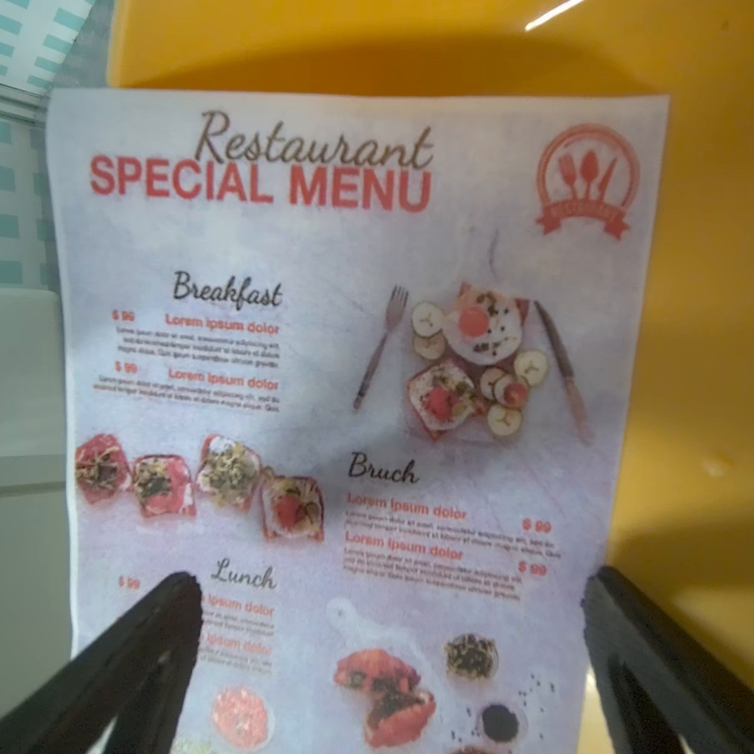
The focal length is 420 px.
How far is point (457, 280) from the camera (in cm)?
9.9
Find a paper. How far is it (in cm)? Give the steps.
Location: (353, 281)
Opposite edges: (67, 420), (623, 427)
Apparent size = sqrt((623 - 67)^2 + (427 - 420)^2) = 556 px
Actual size ≈ 14.7 cm
Distance = focal length * actual size / apparent size = 420 * 14.7 / 556 = 11.1 cm
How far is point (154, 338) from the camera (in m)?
0.11
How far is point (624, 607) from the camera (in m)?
0.08
